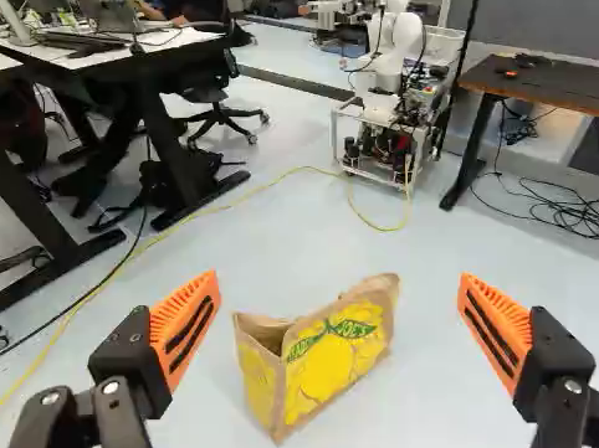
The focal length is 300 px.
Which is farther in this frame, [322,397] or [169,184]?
[169,184]

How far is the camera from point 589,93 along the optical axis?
0.905 metres

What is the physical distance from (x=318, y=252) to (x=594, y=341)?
1056 mm

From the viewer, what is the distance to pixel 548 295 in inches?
40.69

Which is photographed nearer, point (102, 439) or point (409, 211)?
point (102, 439)

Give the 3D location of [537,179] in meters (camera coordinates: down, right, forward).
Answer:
(-0.258, 1.374, 1.546)

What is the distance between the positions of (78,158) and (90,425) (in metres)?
2.436

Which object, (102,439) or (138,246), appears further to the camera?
(138,246)

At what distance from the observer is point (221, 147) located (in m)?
2.109

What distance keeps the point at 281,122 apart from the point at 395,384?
1987mm

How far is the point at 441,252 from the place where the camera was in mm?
1244

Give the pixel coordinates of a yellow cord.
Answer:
(384, 228)

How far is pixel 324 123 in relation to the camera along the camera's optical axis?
2.279 metres

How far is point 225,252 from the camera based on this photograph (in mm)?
1367

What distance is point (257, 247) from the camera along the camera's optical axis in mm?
1372

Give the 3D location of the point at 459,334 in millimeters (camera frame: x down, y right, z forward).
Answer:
(386, 554, 976)

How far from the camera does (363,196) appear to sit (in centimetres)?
157.1

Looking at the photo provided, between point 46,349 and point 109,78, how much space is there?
0.930m
